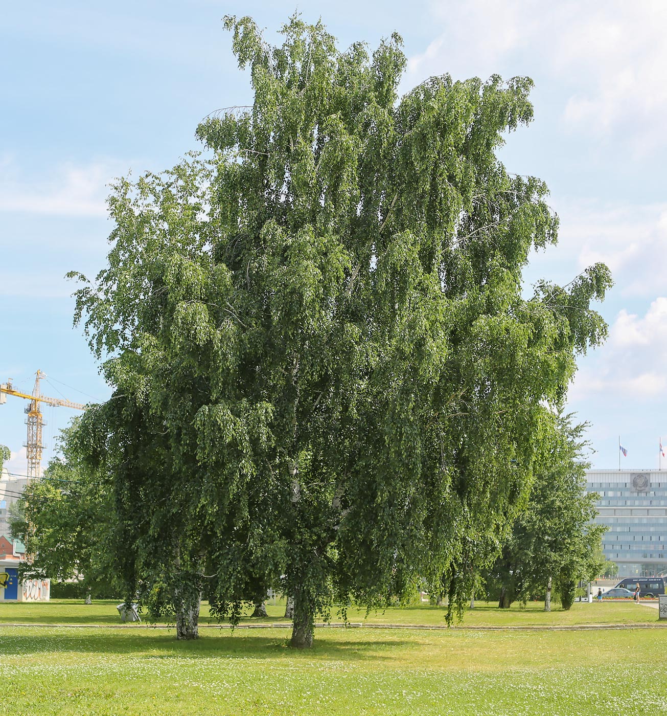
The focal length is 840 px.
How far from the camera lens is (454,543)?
914 inches

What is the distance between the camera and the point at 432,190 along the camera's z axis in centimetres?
2556

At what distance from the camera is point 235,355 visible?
2352cm

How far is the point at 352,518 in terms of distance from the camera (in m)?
24.3

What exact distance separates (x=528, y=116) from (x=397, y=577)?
1513 cm

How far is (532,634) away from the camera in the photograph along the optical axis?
34.4 m

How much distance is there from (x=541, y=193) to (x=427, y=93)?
492 centimetres

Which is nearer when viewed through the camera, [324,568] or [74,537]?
[324,568]

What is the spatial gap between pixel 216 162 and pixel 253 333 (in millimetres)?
6583

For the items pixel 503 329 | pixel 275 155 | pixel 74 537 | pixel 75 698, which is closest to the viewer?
pixel 75 698

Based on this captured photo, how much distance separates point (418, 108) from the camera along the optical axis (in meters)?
26.3

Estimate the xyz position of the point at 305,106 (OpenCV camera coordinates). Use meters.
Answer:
(-0.87, -7.81, 26.12)

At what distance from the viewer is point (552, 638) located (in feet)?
106

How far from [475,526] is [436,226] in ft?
29.7

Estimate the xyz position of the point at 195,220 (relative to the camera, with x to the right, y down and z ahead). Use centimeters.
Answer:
(-547, -546, 3331)

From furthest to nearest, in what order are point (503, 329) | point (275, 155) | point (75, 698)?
point (275, 155), point (503, 329), point (75, 698)

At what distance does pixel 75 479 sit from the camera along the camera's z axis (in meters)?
53.5

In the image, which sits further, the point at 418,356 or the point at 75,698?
the point at 418,356

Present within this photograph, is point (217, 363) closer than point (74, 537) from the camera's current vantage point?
Yes

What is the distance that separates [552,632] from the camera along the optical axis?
35250 millimetres

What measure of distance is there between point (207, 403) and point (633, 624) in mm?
25639

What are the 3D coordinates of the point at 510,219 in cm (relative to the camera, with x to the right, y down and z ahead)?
(552, -434, 2625)

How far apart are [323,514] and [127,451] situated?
696cm
